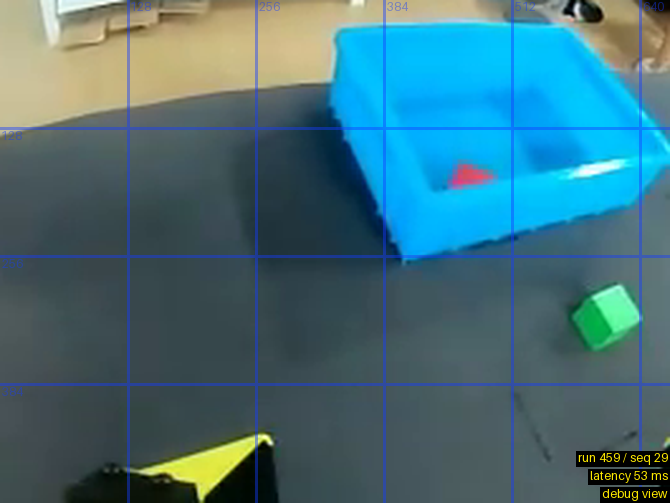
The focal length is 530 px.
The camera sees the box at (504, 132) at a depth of 42.1 cm.
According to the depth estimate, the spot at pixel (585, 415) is 29.0 cm from the camera.
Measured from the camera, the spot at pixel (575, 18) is 203.6 cm away.
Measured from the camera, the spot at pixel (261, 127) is 39.8 cm away.
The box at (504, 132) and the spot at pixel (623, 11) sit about 244.2 cm from each other.
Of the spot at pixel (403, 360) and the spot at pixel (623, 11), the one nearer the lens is the spot at pixel (403, 360).
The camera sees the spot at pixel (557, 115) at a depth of 44.8 cm.
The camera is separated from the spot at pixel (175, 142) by 38.1 cm.
